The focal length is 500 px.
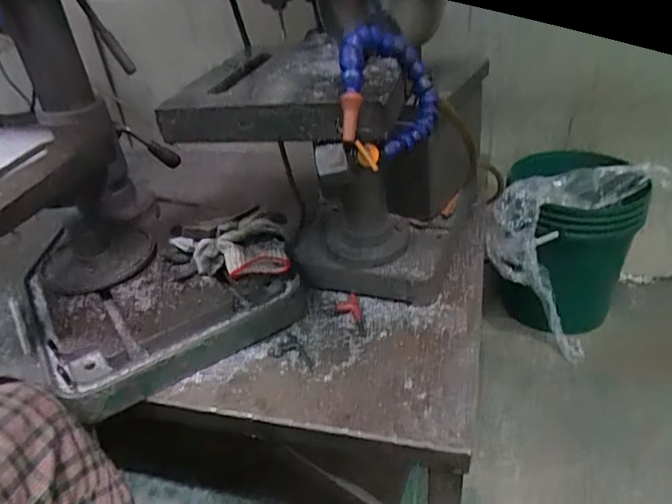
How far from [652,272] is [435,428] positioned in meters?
1.289

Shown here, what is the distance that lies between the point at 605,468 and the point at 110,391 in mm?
904

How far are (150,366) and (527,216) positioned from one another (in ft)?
2.636

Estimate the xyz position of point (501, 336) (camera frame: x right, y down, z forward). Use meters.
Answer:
(0.410, 0.210, 1.249)

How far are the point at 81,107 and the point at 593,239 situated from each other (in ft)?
3.406

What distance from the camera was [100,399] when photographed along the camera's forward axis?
1.883 feet

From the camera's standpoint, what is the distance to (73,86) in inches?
30.10

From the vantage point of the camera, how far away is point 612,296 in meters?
1.378

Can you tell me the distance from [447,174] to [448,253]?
14.5cm

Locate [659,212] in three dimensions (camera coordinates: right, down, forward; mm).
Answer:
(903, -110, 1408)

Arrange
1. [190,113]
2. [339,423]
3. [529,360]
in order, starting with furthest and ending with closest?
[529,360]
[339,423]
[190,113]

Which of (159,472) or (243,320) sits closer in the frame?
(243,320)

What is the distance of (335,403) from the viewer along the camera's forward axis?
0.576 meters

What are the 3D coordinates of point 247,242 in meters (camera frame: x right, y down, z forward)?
(-0.130, -0.015, 0.746)

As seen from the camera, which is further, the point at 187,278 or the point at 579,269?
the point at 579,269

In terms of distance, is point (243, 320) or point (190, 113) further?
point (243, 320)

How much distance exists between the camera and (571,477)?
0.962 metres

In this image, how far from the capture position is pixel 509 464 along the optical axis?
3.285ft

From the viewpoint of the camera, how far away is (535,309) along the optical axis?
148.0cm

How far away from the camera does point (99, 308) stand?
68.0 centimetres

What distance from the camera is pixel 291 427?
55.9 centimetres

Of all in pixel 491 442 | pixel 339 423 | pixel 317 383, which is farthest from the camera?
pixel 491 442

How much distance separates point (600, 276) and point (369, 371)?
849 mm
